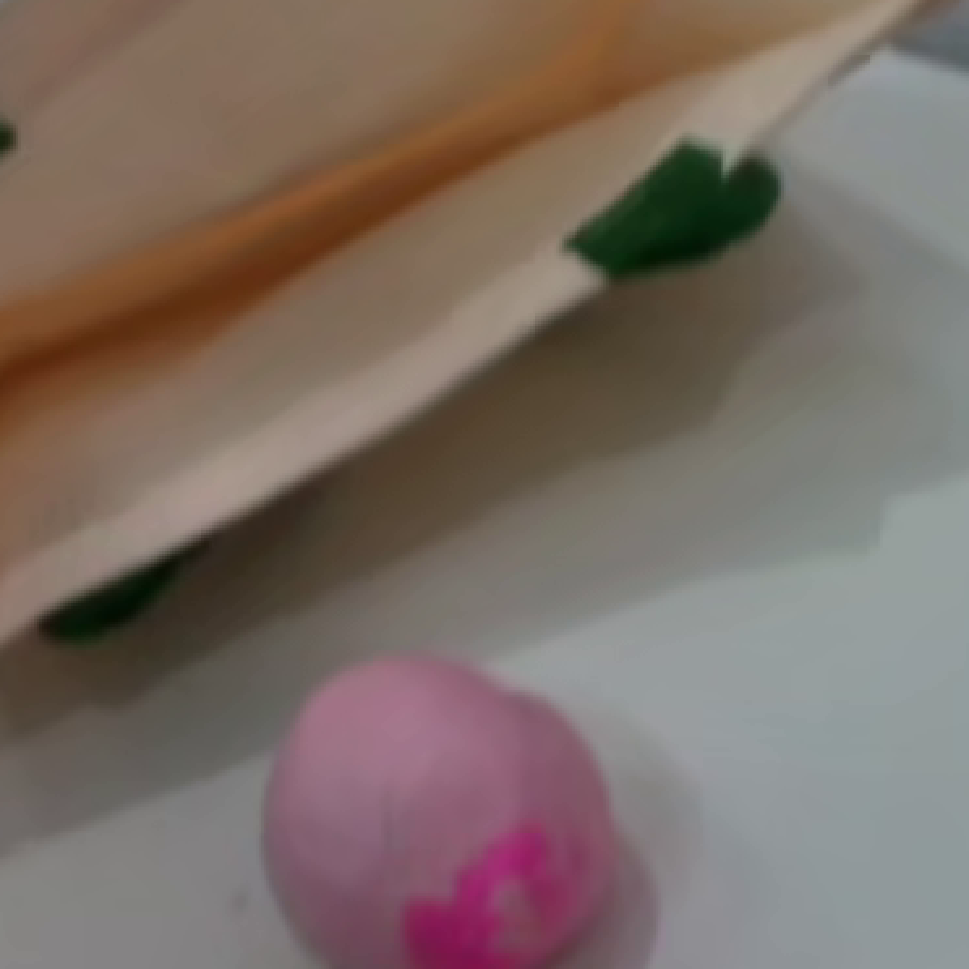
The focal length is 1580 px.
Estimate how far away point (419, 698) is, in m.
0.286
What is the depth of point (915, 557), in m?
0.364
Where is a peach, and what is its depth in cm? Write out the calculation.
Pixel: (437, 818)
Opposite edges: (265, 830), (615, 830)
Apparent span = 615 - 265 = 350 px
Actual span ≈ 6.4 cm
Depth = focal length · actual span / apparent span = 1580 · 6.4 / 350 = 28.9 cm
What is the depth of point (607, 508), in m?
0.407
